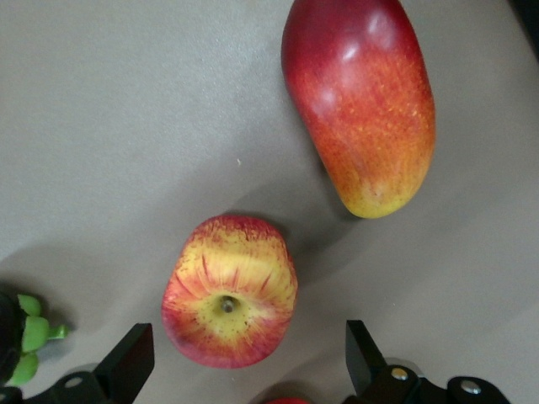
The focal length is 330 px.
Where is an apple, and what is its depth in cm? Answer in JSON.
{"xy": [229, 290], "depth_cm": 14.5}
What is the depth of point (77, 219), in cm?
19.5
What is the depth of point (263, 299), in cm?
14.6
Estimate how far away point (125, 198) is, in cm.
19.4
